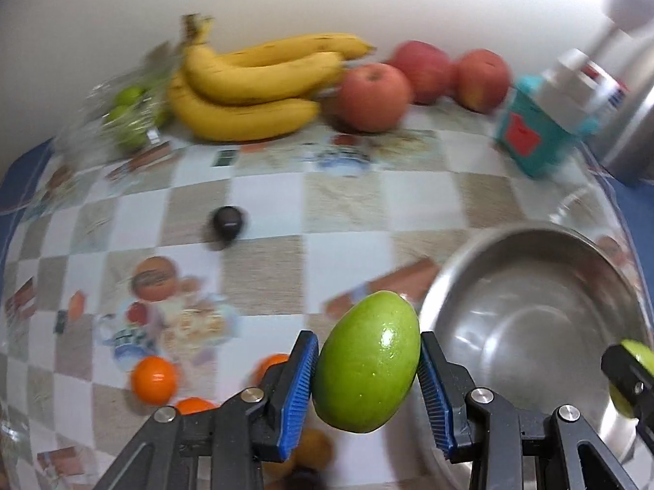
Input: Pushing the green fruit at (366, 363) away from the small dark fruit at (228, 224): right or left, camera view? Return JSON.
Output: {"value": "right"}
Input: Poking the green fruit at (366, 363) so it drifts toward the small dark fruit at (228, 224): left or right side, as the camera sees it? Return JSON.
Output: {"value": "right"}
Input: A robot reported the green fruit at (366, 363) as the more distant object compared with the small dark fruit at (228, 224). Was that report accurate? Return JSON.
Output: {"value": "no"}
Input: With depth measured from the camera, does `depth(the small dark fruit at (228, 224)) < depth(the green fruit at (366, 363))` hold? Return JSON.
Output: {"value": "no"}
